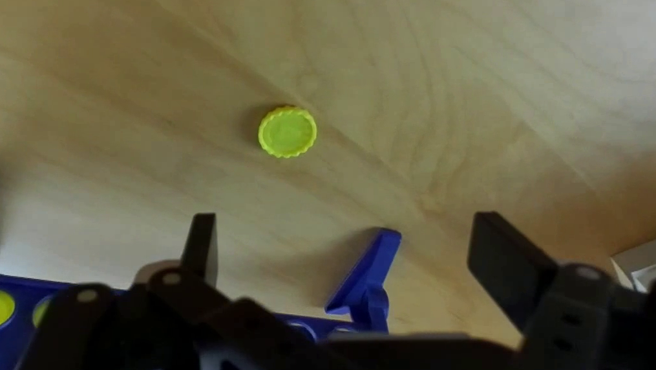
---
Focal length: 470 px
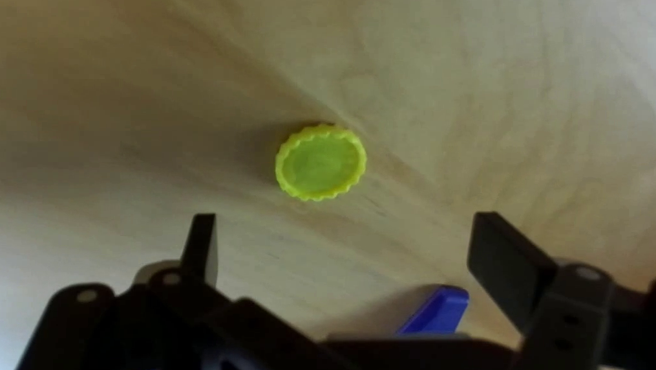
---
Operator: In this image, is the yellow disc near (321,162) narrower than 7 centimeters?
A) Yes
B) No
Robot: A
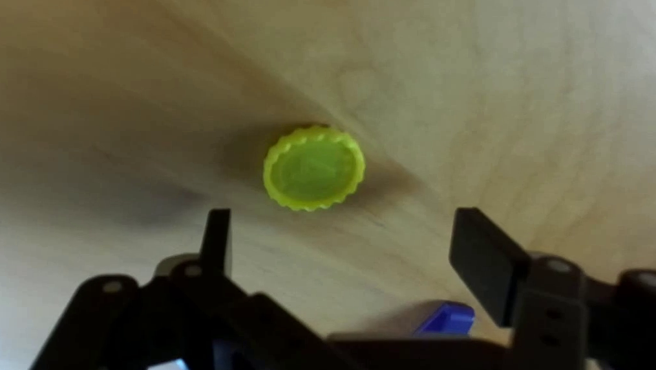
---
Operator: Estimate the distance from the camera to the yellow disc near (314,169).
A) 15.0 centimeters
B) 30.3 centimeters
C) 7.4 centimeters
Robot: A
